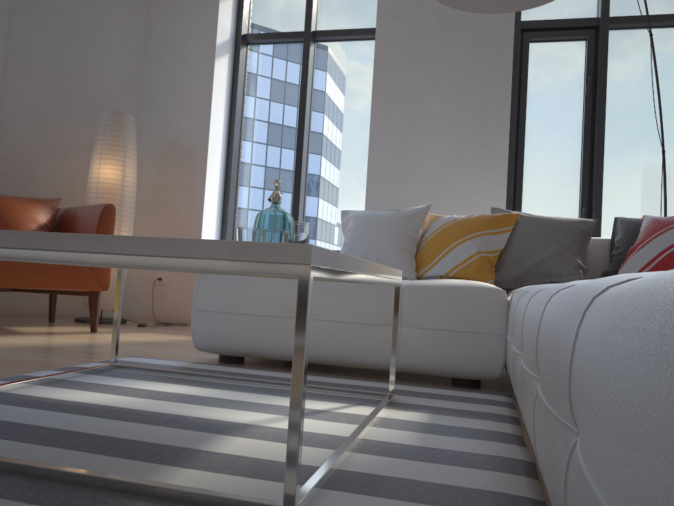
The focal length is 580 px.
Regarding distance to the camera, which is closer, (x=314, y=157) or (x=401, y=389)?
(x=401, y=389)

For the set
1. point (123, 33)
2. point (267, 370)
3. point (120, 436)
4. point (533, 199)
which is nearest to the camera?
point (120, 436)

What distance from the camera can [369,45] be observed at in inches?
192

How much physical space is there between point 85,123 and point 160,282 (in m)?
1.39

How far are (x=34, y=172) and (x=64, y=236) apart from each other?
152 inches

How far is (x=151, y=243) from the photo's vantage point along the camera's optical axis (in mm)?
1004

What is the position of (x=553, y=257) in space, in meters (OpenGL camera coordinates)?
(1.06, -0.02, -2.84)

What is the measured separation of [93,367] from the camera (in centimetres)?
211

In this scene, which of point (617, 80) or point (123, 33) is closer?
point (617, 80)

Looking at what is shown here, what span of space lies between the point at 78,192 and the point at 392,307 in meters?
3.24

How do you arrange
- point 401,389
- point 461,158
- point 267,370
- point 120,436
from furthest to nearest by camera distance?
point 461,158
point 267,370
point 401,389
point 120,436

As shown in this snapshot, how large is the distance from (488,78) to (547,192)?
99 cm

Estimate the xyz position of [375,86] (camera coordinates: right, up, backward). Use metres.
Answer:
(0.29, 1.24, -4.35)

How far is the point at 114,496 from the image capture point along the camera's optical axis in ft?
3.16

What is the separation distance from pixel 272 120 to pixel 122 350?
9.13 feet

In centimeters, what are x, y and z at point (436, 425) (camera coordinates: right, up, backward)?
(27, -48, -161)

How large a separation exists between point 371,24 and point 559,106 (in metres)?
1.67

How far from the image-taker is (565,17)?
4506 mm

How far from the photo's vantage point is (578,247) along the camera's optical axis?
9.55 feet

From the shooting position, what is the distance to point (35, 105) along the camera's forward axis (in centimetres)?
443

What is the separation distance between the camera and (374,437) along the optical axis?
4.73ft

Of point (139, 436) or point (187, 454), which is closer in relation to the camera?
point (187, 454)

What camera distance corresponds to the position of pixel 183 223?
4656 millimetres
